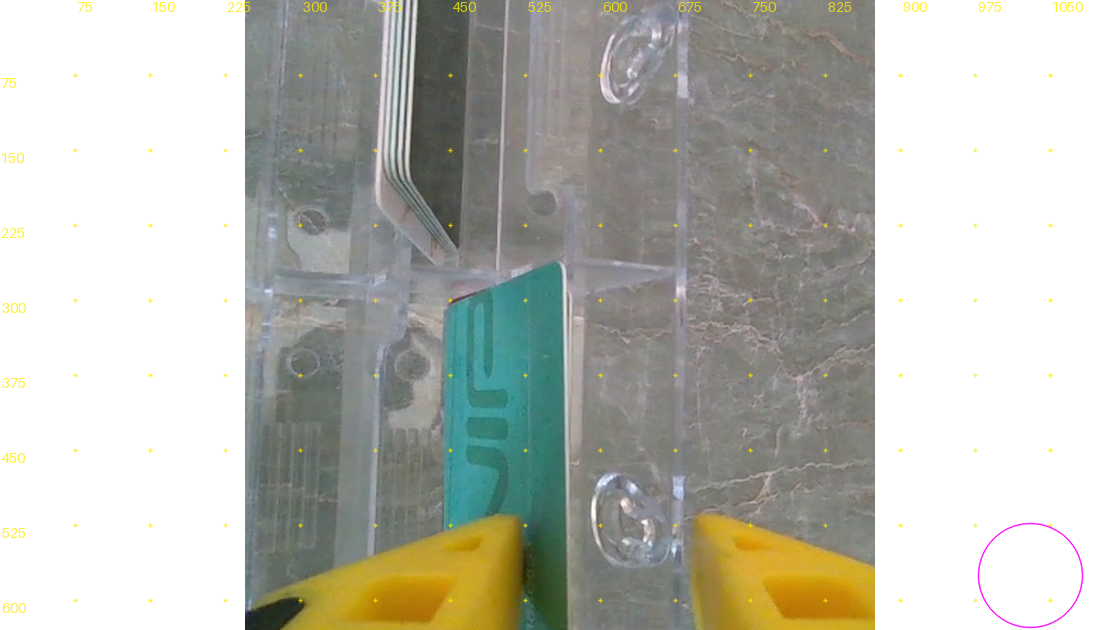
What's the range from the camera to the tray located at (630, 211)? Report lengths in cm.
20.9 cm.
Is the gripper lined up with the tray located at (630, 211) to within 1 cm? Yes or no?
No.
